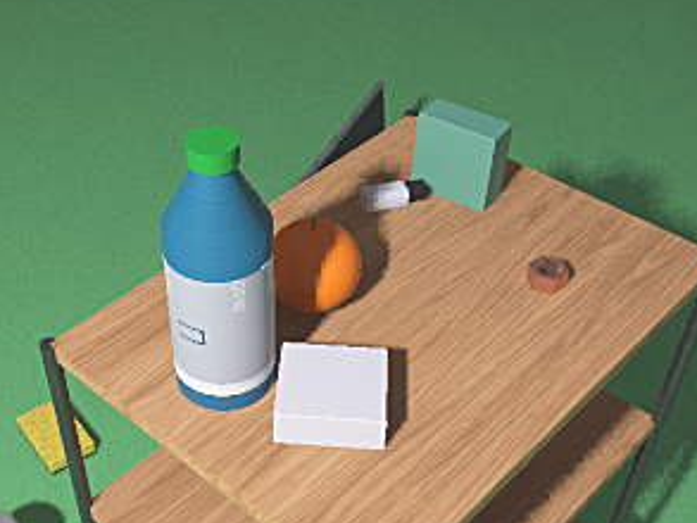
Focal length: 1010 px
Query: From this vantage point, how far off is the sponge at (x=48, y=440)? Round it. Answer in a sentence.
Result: Its depth is about 131 cm.
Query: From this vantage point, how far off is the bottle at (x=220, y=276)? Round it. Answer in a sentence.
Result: Its depth is about 57 cm.
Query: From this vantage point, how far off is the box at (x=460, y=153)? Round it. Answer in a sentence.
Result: Its depth is about 80 cm.
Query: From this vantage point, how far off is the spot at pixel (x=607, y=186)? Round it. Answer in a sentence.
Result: Its depth is about 185 cm.
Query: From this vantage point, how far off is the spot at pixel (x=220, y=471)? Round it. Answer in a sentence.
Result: Its depth is about 61 cm.
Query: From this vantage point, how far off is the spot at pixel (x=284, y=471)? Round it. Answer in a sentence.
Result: Its depth is about 61 cm.
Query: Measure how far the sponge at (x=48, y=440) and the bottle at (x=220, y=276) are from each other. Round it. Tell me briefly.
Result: Best guess: 84 cm.
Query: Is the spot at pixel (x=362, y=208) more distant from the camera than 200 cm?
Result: no
